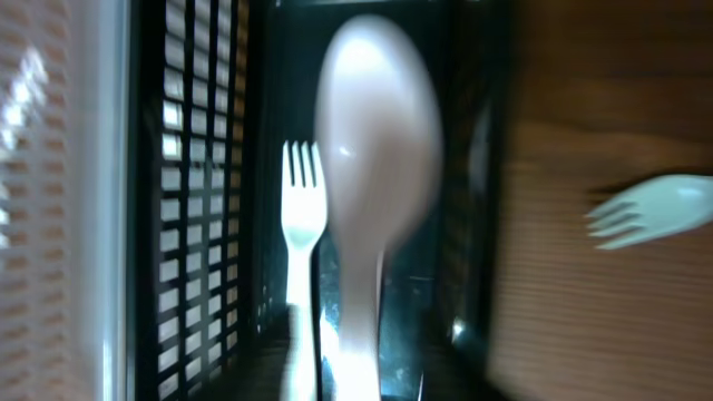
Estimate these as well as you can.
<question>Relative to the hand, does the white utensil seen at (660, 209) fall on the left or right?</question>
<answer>Right.</answer>
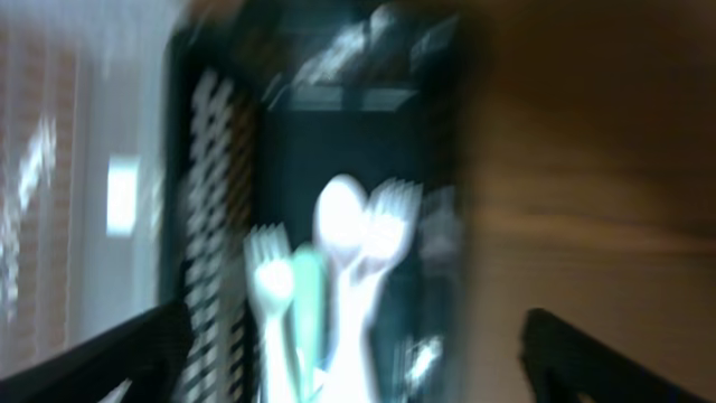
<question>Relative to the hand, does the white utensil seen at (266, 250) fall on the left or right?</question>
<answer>Left.</answer>
